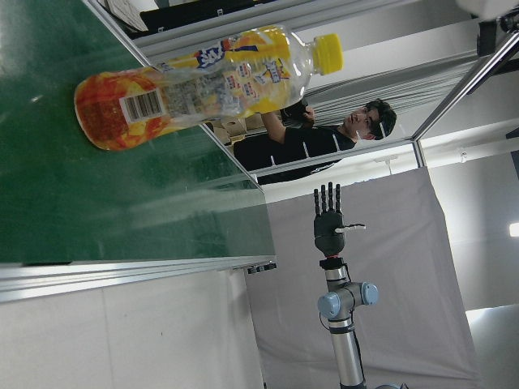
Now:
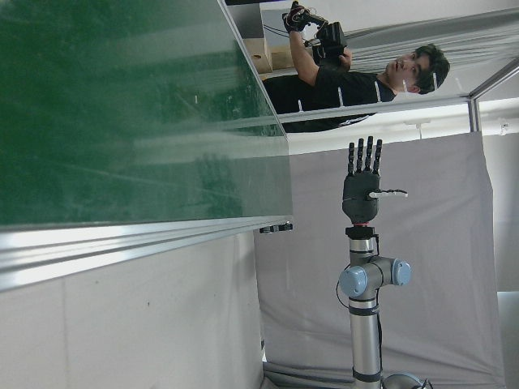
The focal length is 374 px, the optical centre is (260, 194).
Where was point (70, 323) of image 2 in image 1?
[112, 344]
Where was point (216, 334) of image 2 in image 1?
[219, 365]
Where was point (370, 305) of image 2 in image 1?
[345, 323]
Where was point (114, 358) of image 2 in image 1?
[142, 375]
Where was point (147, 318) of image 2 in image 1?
[162, 346]
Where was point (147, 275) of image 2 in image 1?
[159, 311]
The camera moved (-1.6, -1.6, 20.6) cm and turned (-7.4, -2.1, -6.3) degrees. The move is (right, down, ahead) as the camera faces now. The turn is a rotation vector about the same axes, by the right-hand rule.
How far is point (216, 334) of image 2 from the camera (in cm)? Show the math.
Match in image 1: (219, 365)
Lens distortion: small
Corrected for the turn = (219, 365) rotated by (7.4, 2.1, 6.3) degrees = (219, 305)
Shift in y = 305 − 334 = -29 px
Pixels from centre = 305 − 194 = 111 px
Depth = (focal length × move down − pixels from centre × move ahead) / shift = (374 × (-1.6) − 111 × 20.6) / (-29) = (-598.4 − 2286.6) / (-29) = -2885 / (-29) = 99.5 cm
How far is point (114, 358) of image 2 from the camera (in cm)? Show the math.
Match in image 1: (142, 375)
Lens distortion: small
Corrected for the turn = (142, 375) rotated by (7.4, 2.1, 6.3) degrees = (147, 305)
Shift in y = 305 − 358 = -53 px
Pixels from centre = 305 − 194 = 111 px
Depth = (focal length × move down − pixels from centre × move ahead) / shift = (374 × (-1.6) − 111 × 20.6) / (-53) = (-598.4 − 2286.6) / (-53) = -2885 / (-53) = 54.4 cm
